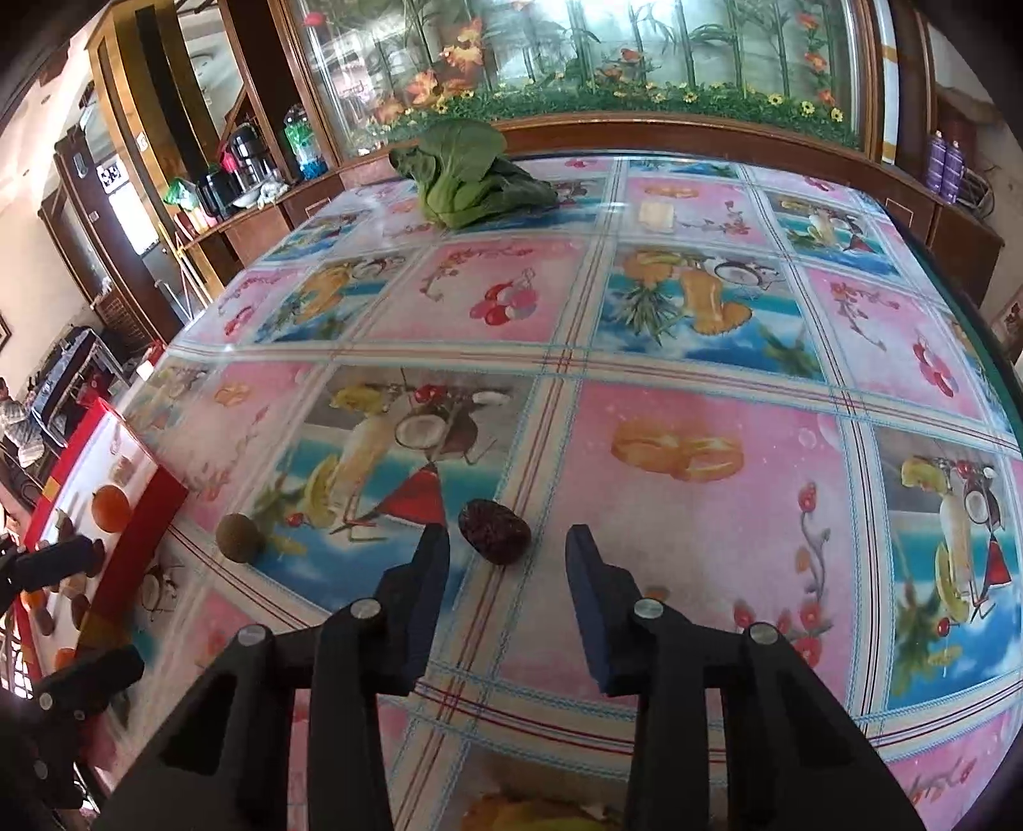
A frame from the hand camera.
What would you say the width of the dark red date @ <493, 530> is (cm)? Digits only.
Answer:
2
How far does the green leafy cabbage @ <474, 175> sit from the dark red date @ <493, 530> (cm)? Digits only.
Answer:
29
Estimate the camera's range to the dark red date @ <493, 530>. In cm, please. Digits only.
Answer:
12
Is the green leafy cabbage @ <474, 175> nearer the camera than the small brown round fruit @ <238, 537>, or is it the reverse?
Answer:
small brown round fruit
